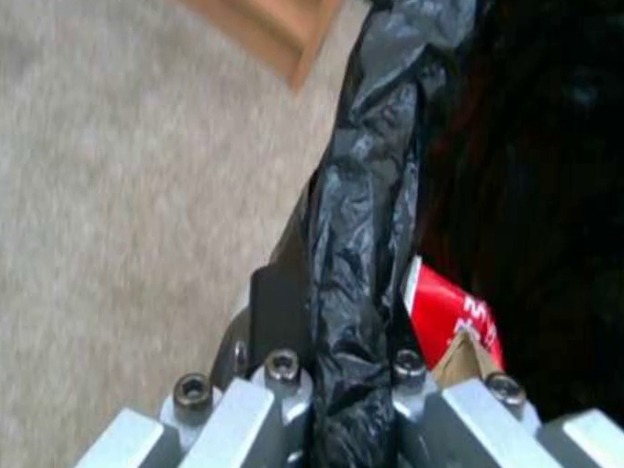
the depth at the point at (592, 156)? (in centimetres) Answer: 23.5 centimetres.
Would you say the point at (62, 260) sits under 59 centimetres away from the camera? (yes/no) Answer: Yes.
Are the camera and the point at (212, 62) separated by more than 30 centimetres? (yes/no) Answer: Yes.
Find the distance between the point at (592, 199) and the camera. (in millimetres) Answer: 243 millimetres or so.
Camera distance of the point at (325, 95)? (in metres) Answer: About 0.679 metres.
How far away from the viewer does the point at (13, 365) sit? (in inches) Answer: It's roughly 13.3 inches from the lens.
